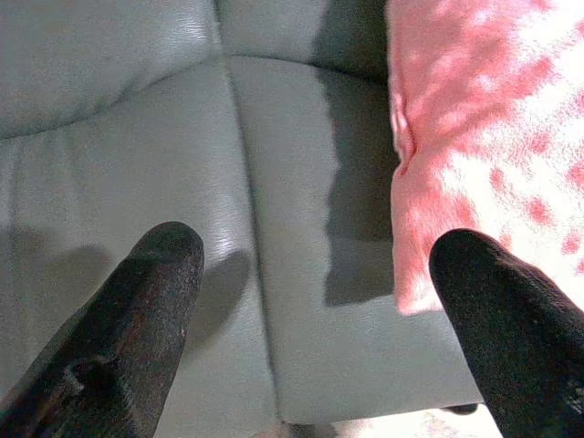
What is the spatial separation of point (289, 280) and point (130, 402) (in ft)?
0.45

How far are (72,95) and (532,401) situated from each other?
24.4 centimetres

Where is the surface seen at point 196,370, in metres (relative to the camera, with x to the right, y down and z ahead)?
(-0.053, 0.079, 0.193)

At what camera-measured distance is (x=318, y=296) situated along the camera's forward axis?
0.652 ft

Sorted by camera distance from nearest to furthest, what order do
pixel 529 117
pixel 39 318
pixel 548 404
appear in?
pixel 548 404 < pixel 529 117 < pixel 39 318

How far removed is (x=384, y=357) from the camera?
0.20m

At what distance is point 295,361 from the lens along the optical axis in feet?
0.66

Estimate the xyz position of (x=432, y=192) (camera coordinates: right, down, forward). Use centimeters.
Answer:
(5.8, -1.2, 15.6)

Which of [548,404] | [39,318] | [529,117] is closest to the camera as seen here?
[548,404]

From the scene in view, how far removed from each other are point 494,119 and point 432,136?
24 millimetres

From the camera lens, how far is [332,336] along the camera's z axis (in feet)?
0.65

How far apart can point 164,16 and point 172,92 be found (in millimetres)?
44

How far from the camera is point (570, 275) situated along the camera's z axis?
0.15 metres

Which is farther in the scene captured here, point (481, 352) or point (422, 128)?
point (422, 128)

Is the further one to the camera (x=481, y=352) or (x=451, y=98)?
(x=451, y=98)

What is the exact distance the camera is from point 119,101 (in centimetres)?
20.9

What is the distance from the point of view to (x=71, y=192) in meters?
0.20

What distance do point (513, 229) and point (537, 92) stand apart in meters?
0.05

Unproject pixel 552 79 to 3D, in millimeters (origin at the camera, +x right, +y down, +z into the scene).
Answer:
(96, -53, 137)

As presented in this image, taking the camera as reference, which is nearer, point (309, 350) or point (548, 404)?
point (548, 404)

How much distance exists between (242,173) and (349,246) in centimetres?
7.0

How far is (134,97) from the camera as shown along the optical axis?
0.21m

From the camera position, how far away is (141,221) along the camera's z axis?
193mm
